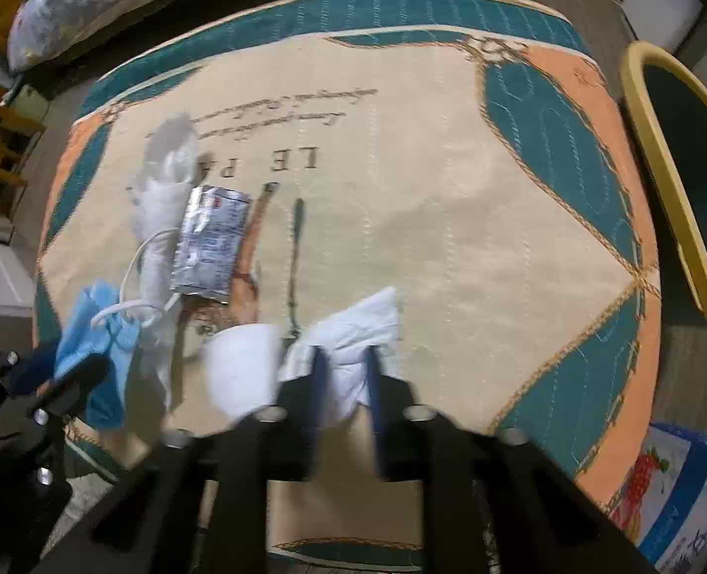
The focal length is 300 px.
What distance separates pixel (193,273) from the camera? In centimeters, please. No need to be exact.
13 cm

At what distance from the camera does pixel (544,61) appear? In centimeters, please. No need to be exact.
13 cm

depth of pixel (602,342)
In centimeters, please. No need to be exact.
11 cm

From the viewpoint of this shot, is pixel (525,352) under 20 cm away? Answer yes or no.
yes

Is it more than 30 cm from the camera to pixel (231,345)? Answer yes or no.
no

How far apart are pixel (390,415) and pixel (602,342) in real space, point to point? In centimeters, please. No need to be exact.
12 cm

